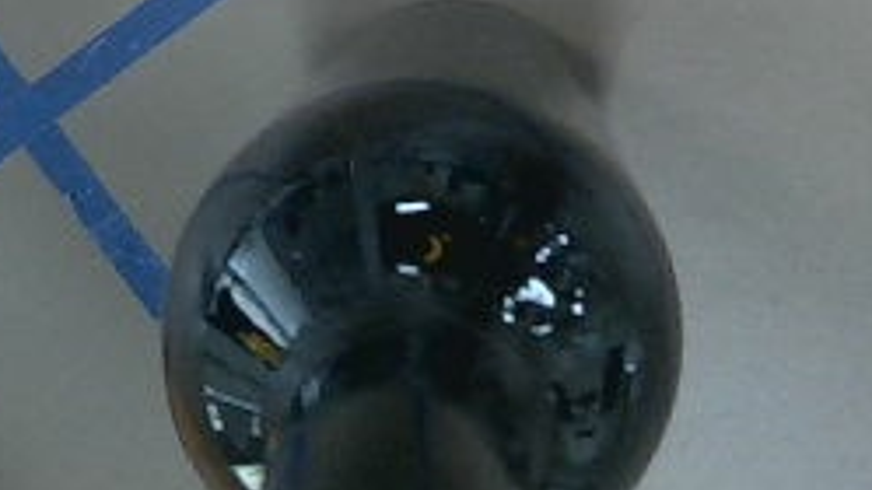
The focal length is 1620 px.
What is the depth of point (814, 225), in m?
0.371
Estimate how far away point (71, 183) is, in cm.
38.2
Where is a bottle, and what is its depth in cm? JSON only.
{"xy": [421, 344], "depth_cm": 19.0}
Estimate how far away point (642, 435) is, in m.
0.218
